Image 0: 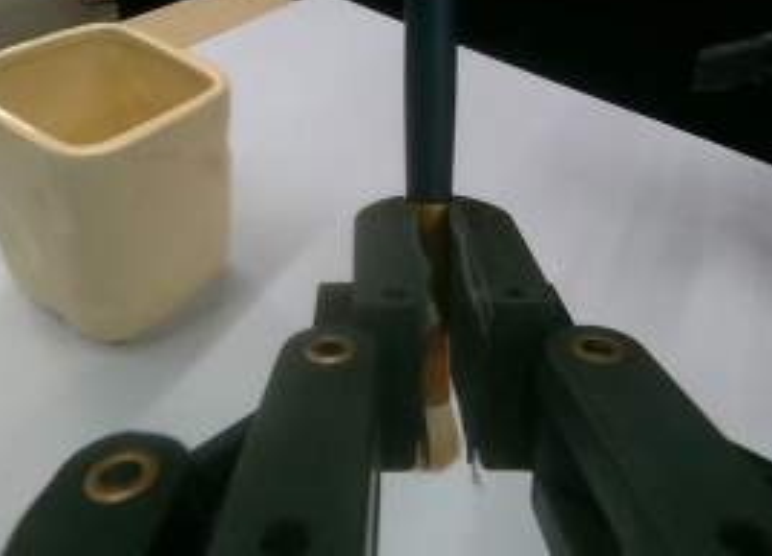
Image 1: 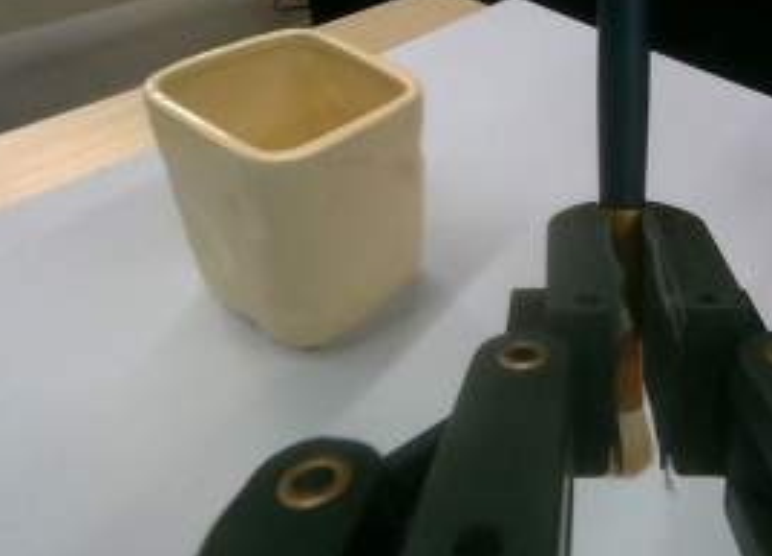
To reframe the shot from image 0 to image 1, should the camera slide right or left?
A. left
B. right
A
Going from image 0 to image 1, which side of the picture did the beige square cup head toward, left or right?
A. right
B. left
A
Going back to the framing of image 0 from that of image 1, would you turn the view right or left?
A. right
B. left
A
